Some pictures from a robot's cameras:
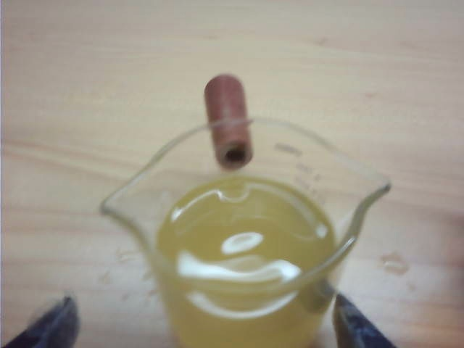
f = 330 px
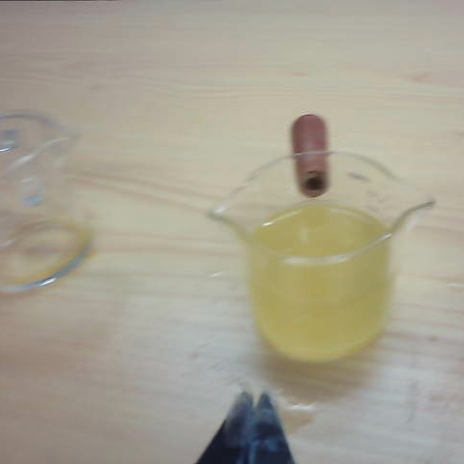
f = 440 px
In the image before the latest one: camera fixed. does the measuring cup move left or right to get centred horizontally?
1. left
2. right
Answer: 1.
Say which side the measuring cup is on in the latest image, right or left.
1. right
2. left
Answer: 1.
